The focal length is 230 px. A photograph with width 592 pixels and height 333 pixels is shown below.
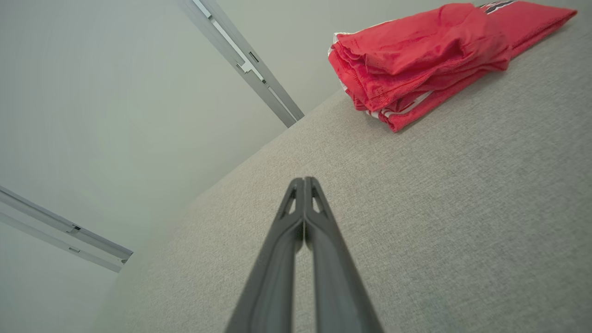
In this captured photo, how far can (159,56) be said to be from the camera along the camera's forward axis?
2.104ft

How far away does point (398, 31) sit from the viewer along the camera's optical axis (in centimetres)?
27.0

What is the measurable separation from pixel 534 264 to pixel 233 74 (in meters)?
0.737

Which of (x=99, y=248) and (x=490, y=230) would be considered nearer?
(x=490, y=230)

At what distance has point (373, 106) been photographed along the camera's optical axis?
0.799 ft

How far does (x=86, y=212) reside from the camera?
0.905 m

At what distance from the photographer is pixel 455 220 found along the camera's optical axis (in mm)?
168

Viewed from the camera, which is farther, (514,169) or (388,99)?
(388,99)

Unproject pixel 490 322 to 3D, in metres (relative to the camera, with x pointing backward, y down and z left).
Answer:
(-0.127, 0.092, -0.113)

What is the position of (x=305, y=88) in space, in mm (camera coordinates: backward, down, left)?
(-739, -249, -32)

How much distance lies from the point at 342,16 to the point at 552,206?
0.667m

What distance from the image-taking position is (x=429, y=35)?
25.1cm

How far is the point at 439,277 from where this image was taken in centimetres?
15.4

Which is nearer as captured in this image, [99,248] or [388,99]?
[388,99]

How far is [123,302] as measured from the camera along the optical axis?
1.419 ft

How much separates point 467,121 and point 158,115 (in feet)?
2.659

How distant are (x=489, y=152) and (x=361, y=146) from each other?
4.92 inches
